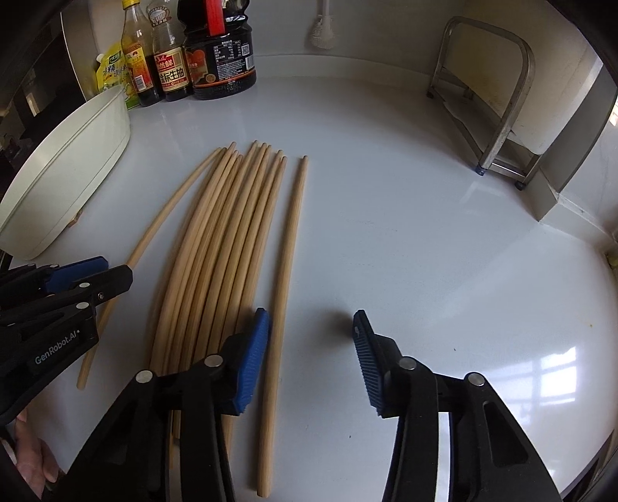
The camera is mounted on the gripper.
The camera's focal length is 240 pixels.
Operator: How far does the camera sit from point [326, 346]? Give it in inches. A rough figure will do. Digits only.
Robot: 5
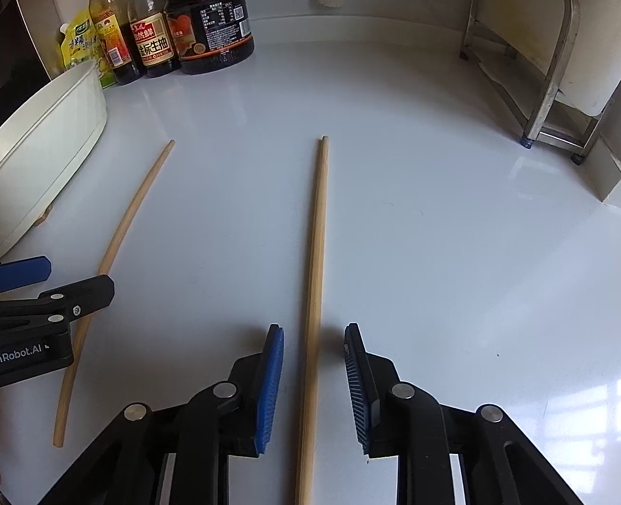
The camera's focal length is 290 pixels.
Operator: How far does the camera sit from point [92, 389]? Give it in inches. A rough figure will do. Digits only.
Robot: 4
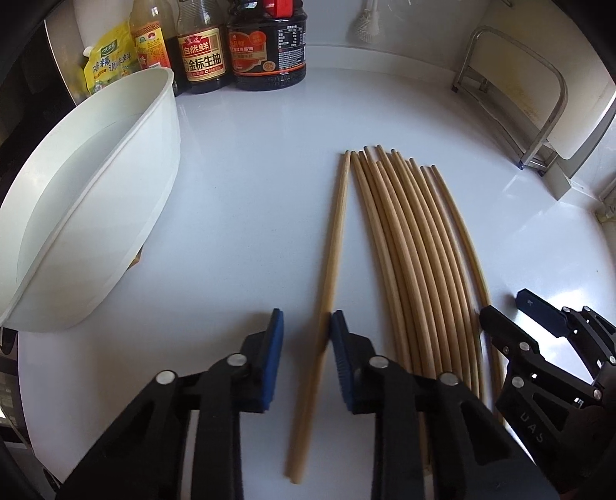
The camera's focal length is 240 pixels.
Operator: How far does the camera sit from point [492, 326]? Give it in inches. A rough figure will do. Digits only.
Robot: 4
